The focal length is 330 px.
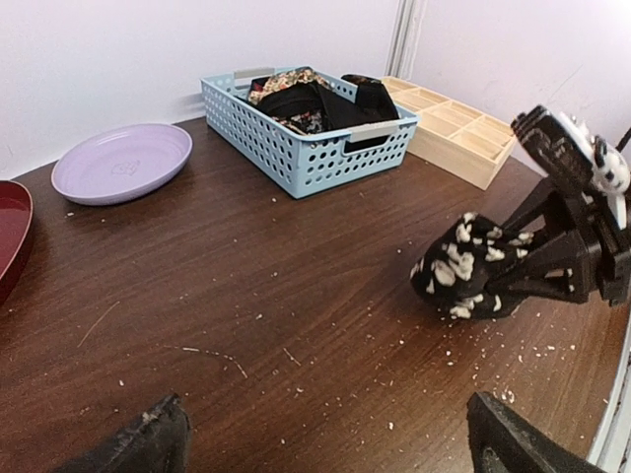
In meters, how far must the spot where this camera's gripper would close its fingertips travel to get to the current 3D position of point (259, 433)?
0.13

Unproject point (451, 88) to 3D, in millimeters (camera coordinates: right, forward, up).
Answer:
(312, 716, 390)

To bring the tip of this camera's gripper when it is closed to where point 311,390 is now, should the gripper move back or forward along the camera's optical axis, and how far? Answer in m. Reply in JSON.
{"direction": "forward", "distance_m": 0.125}

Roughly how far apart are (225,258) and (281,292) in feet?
0.21

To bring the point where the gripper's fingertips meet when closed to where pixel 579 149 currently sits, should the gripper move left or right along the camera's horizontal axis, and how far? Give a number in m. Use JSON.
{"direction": "right", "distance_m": 0.127}

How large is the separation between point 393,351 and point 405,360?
1.2 cm

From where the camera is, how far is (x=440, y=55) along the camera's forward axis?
698 millimetres

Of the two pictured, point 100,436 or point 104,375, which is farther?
point 104,375

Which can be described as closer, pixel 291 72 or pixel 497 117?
pixel 291 72

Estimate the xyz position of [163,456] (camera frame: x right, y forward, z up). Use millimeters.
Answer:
(-48, 77, -63)

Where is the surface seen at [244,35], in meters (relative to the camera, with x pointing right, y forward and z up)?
(-0.149, 0.515, 0.387)

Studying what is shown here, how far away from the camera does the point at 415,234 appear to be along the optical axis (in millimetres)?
362

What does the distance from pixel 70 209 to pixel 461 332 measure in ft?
1.47

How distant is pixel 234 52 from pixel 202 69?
67 millimetres

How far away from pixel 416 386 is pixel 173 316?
0.20 m

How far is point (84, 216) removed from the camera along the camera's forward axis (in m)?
0.31

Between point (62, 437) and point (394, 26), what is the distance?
0.97 metres

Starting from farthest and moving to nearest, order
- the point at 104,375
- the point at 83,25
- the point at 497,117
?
the point at 497,117 → the point at 83,25 → the point at 104,375

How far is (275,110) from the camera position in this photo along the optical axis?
0.48 meters

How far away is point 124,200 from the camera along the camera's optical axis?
330 millimetres

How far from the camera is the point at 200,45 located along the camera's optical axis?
0.48 metres

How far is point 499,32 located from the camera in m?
0.56

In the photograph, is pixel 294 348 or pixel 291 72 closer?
pixel 294 348

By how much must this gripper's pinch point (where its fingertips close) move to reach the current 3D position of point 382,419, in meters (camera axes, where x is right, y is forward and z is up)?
(0.039, 0.114, -0.069)

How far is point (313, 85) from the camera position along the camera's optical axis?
46.6cm

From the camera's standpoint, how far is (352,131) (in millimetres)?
342

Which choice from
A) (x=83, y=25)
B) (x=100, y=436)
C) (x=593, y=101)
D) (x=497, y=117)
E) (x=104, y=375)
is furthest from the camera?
(x=497, y=117)
